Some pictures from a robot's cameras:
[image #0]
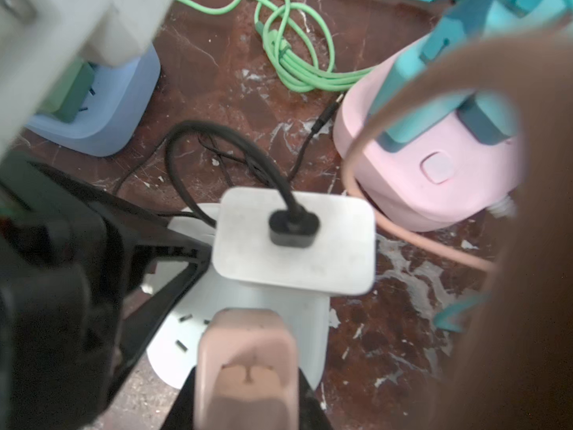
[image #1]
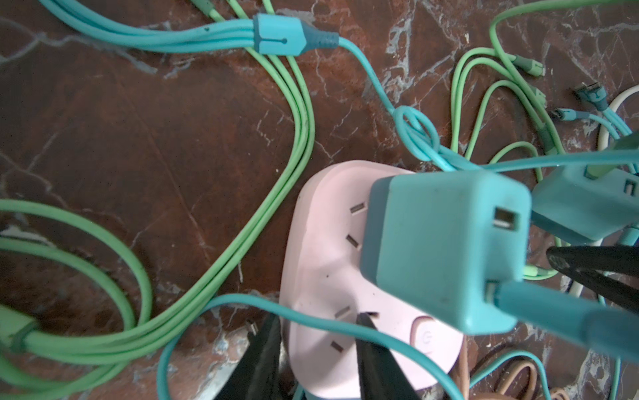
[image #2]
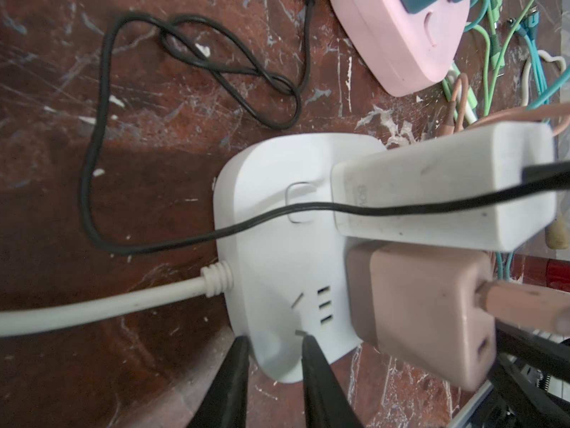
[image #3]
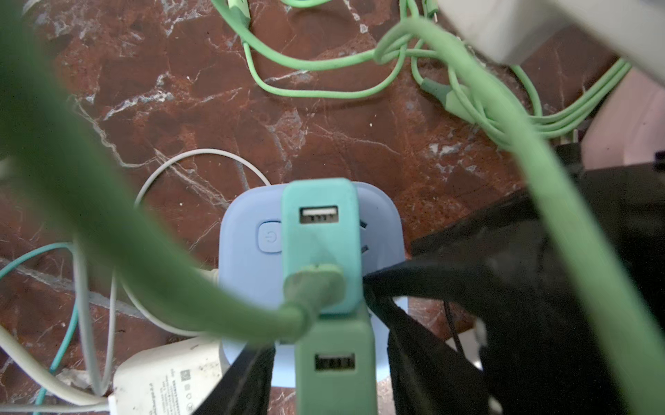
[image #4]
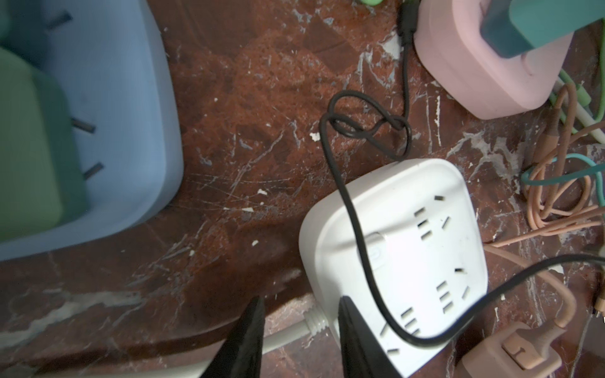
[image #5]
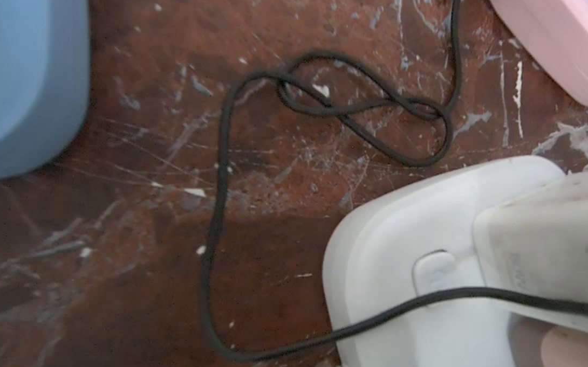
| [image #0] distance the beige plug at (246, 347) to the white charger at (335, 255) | 42 millimeters |
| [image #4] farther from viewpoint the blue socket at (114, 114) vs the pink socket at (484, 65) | the pink socket |
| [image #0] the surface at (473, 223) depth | 192 millimeters |
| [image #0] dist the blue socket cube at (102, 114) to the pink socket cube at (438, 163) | 209 millimeters |
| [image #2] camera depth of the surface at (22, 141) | 74 millimeters |
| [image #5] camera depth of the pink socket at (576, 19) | 124 millimeters |
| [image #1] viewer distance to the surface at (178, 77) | 102 millimeters |
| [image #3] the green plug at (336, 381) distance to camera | 69 millimeters |
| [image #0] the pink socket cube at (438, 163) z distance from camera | 166 millimeters |
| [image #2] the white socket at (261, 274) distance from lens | 91 millimeters |
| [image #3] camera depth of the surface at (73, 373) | 163 millimeters |
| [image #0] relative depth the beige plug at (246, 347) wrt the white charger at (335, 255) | -29 millimeters |
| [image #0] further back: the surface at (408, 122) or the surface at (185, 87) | the surface at (185, 87) |
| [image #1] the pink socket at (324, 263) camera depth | 93 millimeters |
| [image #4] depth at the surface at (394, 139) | 137 millimeters |
